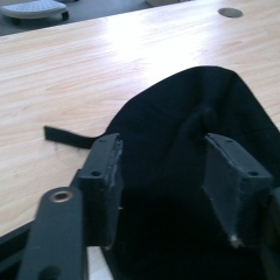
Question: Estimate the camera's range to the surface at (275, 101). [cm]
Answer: 32.3 centimetres

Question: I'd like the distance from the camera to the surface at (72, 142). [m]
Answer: 0.268 metres

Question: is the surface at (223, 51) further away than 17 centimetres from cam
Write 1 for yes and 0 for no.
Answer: 1

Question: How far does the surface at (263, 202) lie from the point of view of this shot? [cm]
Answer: 7.3 centimetres

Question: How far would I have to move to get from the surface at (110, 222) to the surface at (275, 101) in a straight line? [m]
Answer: 0.314 metres

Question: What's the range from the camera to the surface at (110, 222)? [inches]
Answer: 3.1 inches

